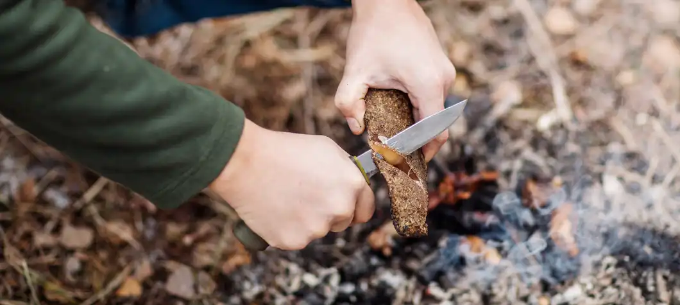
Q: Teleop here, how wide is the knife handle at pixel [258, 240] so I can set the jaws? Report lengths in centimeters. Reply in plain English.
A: 3.0 centimetres or so.
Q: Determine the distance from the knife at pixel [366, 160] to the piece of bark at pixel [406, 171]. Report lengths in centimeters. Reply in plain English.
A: 3.5 centimetres or so.
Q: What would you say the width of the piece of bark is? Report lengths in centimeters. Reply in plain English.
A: 3.8 centimetres or so.
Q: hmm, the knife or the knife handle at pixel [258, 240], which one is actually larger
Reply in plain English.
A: The knife, in real size.
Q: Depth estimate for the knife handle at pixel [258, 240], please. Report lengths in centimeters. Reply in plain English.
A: Approximately 55.1 centimetres.
